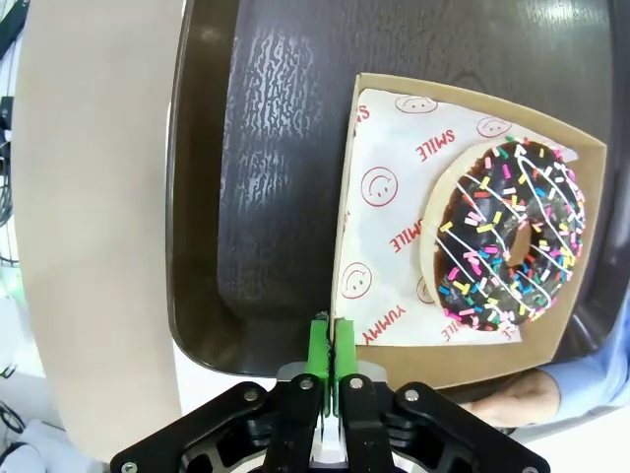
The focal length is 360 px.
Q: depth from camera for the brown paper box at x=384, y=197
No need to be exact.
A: The depth is 18 centimeters.
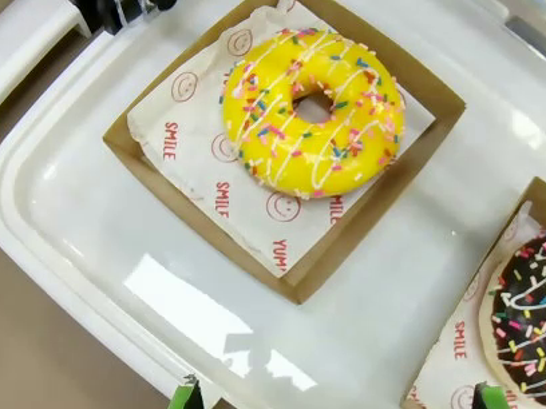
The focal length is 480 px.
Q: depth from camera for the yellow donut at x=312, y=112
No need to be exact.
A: The depth is 26 centimeters.
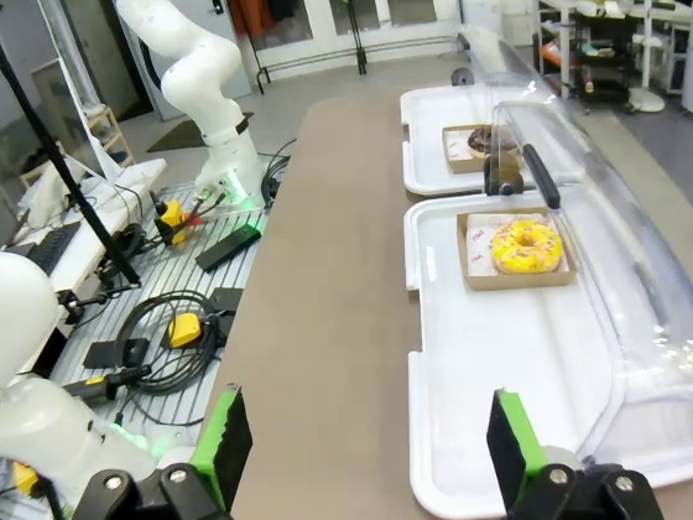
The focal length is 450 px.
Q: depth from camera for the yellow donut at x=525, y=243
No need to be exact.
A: The depth is 54 centimeters.
